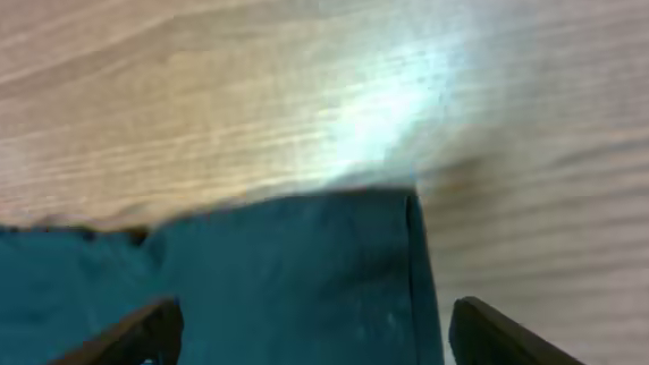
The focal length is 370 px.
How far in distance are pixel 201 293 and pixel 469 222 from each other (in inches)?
6.18

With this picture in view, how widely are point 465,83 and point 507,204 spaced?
0.059m

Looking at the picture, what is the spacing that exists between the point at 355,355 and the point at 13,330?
260 mm

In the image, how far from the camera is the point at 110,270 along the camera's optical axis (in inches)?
9.24

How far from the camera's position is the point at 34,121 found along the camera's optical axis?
242 mm

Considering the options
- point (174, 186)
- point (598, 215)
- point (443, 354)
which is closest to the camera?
point (598, 215)

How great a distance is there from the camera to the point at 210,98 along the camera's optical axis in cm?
20.5

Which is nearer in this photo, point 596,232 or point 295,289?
point 596,232

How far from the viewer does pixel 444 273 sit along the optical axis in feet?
0.596

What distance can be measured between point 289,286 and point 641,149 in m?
0.174

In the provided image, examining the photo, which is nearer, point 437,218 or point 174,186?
point 437,218

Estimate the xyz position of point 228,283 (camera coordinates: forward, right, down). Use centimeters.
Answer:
(21.5, -5.6, 6.0)

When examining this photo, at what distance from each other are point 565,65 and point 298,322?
0.180 m

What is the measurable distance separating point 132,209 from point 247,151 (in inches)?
3.52

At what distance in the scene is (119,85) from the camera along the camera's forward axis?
220 mm

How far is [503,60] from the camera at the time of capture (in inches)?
6.49

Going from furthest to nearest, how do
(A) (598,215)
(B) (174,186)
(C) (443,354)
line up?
1. (B) (174,186)
2. (C) (443,354)
3. (A) (598,215)

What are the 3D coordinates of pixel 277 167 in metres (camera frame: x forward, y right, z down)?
(0.199, -0.026, -0.008)

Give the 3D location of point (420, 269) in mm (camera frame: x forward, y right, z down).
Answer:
(185, 48, 43)

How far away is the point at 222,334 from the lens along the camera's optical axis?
0.220 meters

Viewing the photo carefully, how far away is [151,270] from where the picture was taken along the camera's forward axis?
0.226 meters

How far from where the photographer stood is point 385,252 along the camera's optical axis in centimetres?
18.8

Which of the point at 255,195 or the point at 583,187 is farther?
the point at 255,195
